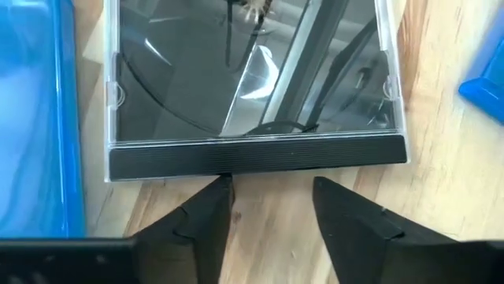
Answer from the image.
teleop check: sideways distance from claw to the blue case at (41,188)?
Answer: 87 mm left
